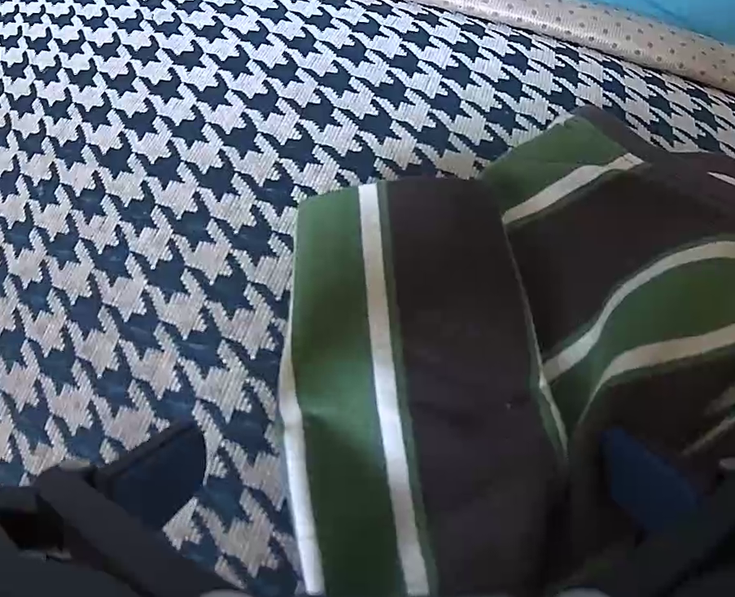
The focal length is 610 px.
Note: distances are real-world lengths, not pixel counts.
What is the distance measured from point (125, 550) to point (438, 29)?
0.275 m

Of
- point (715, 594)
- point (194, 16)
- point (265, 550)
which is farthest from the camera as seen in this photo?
point (194, 16)

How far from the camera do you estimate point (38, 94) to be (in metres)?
0.255

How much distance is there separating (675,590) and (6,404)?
0.672 feet

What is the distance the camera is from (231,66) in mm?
259

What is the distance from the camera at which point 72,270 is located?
0.685ft

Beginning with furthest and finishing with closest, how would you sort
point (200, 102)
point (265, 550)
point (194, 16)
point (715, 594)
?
point (194, 16), point (200, 102), point (265, 550), point (715, 594)

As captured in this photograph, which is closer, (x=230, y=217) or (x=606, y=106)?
(x=230, y=217)

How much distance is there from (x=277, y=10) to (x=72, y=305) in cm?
18.0

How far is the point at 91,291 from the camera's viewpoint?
205 mm

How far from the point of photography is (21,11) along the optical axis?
0.294 m

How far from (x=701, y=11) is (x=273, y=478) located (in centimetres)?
32.1

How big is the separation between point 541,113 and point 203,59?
158 millimetres

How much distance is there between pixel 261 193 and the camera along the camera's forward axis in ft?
0.735

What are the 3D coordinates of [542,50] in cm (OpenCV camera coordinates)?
(8.7, -12.4, 27.6)

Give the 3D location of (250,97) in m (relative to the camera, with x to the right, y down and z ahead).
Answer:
(-0.051, -0.087, 0.249)

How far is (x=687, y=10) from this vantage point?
0.916 ft

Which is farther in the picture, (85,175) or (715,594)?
(85,175)

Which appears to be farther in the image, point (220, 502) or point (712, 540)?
point (220, 502)

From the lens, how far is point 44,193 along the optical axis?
0.742ft

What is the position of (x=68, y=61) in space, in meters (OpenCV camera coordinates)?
(-0.155, -0.120, 0.267)

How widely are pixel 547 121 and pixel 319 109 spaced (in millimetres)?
98

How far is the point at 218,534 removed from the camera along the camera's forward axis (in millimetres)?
166
